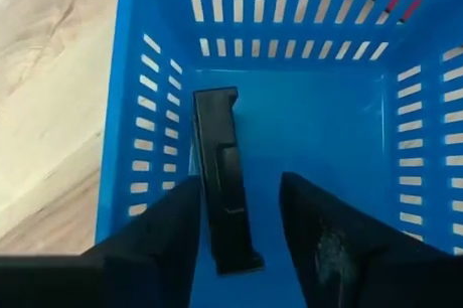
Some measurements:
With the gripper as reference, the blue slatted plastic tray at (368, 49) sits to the right.
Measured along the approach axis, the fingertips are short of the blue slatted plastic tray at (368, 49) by 3.6 centimetres.
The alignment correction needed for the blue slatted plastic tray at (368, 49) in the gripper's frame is 5.1 centimetres to the right and 4.1 centimetres up.
